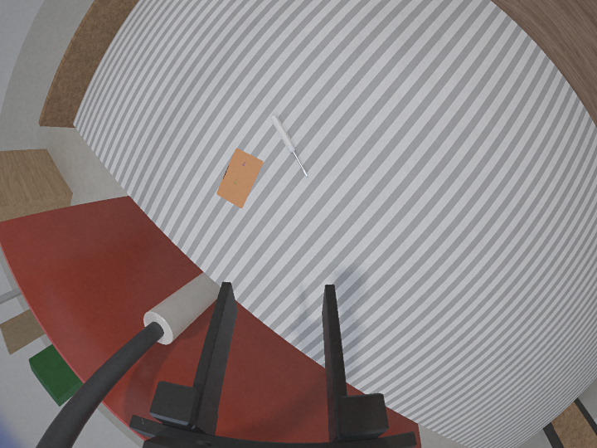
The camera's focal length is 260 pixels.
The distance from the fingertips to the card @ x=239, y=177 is 12 inches.
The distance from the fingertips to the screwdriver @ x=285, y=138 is 12 inches.
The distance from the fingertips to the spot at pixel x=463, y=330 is 17 inches.
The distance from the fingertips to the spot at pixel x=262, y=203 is 12 inches.
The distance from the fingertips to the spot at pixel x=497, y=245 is 16 inches.
